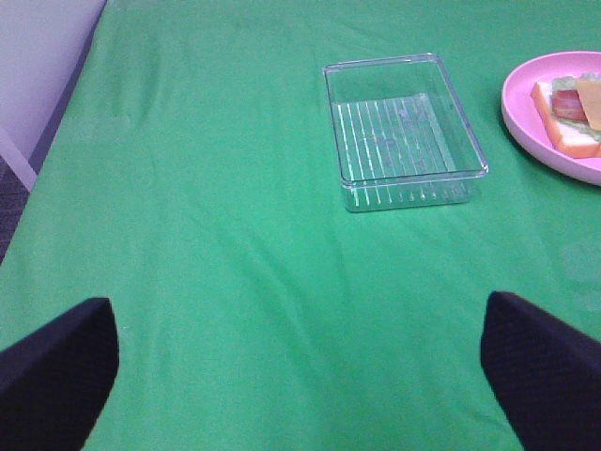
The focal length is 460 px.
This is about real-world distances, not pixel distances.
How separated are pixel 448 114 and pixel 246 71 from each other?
0.267 meters

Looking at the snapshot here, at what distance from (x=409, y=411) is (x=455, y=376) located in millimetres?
45

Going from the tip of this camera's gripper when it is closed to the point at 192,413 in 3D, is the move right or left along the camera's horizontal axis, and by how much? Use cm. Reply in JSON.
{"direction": "left", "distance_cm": 7.8}

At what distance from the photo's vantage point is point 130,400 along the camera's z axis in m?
0.352

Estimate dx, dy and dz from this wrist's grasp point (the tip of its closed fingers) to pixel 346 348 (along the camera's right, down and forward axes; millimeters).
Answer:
(38, 82, 247)

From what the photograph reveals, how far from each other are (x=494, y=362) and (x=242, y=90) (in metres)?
0.528

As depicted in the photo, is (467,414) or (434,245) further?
(434,245)

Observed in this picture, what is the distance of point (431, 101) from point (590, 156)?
176mm

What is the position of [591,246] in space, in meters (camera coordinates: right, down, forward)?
(0.259, 0.037, 0.414)

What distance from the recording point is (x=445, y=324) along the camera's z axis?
1.232 ft

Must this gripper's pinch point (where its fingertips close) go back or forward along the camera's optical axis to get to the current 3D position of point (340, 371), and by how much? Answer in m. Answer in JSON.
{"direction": "forward", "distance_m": 0.235}

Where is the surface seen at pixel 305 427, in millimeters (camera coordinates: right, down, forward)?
(5, 158, 332)

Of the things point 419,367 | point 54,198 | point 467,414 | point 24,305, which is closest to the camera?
point 467,414

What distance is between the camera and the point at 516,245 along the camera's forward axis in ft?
1.377

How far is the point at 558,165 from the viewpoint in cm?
45.5

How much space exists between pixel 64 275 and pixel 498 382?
1.349 ft

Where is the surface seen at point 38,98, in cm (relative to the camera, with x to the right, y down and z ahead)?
(-33.1, -13.6, 59.7)

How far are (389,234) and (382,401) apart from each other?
0.152 metres

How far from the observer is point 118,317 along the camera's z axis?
1.304 ft

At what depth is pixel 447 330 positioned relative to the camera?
1.222 feet

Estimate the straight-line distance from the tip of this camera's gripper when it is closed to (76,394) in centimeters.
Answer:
5.2

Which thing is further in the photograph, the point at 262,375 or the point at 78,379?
the point at 262,375

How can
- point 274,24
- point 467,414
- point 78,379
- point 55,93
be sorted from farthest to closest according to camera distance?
point 274,24 → point 55,93 → point 467,414 → point 78,379

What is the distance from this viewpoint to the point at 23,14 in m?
0.567

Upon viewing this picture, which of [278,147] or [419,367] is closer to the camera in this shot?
[419,367]

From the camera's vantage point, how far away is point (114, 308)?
1.323ft

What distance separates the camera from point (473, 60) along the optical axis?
0.607 meters
